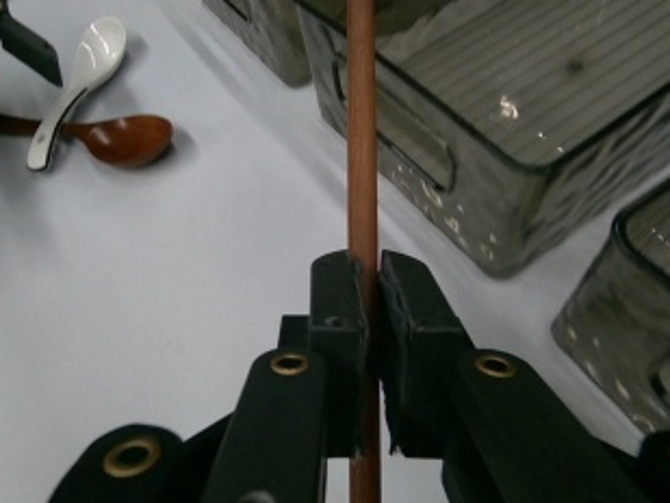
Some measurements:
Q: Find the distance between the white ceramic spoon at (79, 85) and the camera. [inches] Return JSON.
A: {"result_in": 12.6}
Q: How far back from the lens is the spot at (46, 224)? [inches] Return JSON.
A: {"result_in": 10.9}
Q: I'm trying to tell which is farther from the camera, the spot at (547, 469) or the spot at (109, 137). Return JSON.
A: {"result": "spot at (109, 137)"}
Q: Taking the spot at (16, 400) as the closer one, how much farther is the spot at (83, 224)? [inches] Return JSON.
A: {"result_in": 2.0}
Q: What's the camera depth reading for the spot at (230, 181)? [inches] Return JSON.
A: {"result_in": 10.6}
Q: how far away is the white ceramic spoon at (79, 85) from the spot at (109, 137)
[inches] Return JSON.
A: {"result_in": 2.7}
